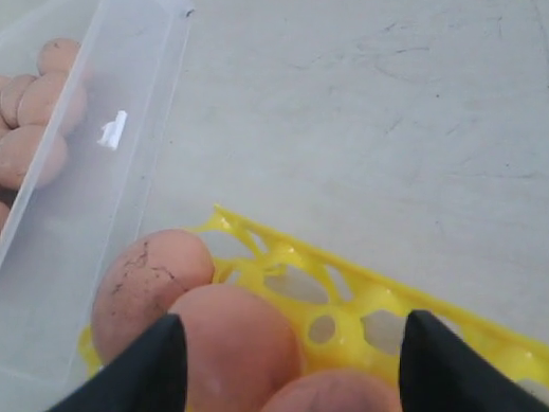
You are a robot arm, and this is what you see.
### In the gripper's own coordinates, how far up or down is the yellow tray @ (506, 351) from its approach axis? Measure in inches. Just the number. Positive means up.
-1.2

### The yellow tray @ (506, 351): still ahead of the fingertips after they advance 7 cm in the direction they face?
No.

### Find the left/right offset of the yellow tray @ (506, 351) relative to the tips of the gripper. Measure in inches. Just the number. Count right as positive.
2.8

